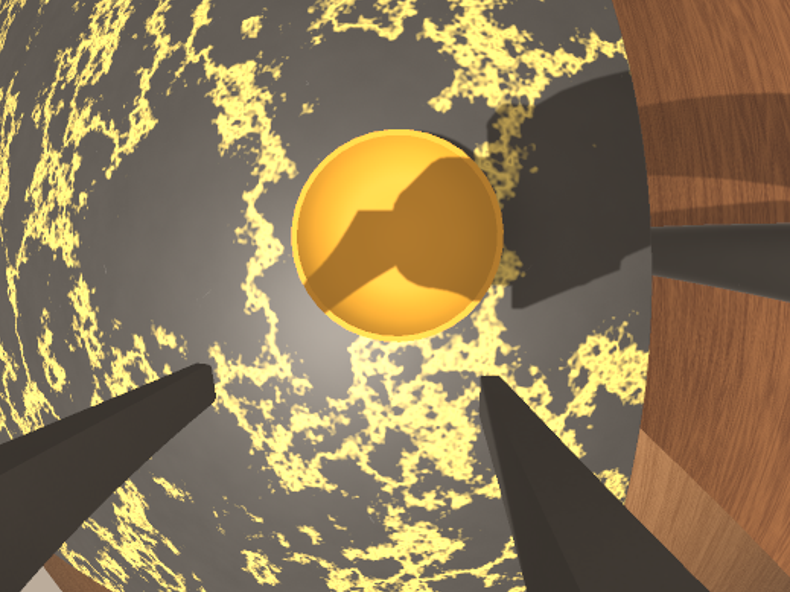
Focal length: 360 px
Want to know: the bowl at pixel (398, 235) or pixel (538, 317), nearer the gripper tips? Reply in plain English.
It's the bowl.
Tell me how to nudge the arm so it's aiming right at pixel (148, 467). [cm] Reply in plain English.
Slide 21.3 centimeters to the left and 13.2 centimeters down.
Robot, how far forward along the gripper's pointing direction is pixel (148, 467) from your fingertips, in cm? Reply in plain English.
About 9.3 centimeters along the axis.
